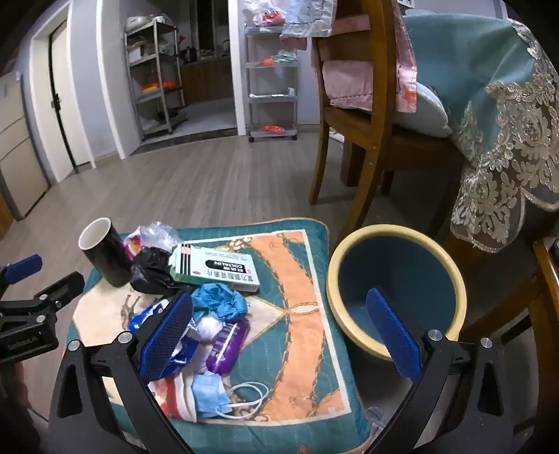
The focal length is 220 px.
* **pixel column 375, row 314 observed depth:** 3.8 inches
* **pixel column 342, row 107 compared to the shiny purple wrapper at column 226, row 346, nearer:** The shiny purple wrapper at column 226, row 346
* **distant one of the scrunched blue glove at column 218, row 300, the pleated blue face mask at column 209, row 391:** The scrunched blue glove
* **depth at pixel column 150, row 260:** 11.7 inches
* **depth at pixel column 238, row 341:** 9.9 inches
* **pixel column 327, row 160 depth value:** 46.3 inches
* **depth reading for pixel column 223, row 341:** 9.5 inches
